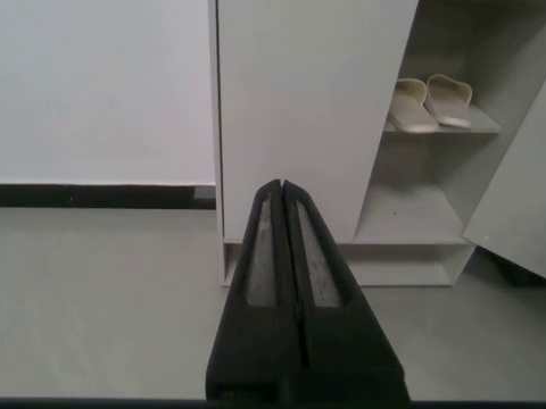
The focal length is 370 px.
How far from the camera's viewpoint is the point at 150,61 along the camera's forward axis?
0.719m

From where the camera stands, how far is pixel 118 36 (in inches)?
27.02

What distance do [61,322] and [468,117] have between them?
80.6 cm

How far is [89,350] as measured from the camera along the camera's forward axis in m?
0.645

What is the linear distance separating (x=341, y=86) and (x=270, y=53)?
10.4 centimetres

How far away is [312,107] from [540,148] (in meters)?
0.353

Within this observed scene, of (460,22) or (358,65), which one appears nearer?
(358,65)

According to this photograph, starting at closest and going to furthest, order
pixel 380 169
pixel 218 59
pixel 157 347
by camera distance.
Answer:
1. pixel 218 59
2. pixel 157 347
3. pixel 380 169

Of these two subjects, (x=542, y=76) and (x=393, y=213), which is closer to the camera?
(x=542, y=76)

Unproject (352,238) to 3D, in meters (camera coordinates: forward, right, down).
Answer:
(0.678, 0.140, 0.060)

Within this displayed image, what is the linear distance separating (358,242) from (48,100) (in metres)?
0.688

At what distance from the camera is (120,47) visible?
0.698 metres

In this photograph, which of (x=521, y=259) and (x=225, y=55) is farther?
(x=521, y=259)

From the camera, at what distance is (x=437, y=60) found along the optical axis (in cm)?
75.9

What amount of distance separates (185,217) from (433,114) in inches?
23.00

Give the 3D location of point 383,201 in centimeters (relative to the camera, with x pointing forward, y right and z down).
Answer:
(79.9, 23.1, -0.6)

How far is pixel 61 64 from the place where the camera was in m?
0.708

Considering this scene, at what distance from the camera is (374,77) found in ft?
1.614

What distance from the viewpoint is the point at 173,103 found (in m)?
0.776

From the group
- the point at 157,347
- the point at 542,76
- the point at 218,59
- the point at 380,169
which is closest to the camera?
the point at 218,59

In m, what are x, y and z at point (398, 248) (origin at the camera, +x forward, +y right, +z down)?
(0.849, 0.279, 0.098)

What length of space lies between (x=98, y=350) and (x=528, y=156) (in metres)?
0.777

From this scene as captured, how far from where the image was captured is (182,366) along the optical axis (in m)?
0.639
